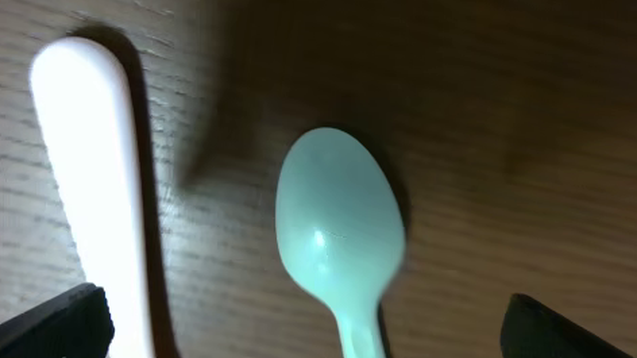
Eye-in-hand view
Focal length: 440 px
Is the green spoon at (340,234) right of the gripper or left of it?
For the green spoon at (340,234), it's right.

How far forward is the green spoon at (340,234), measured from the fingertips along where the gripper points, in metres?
Around 0.024 metres to go.

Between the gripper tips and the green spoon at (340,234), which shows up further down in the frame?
In the frame, the gripper tips appear further down.

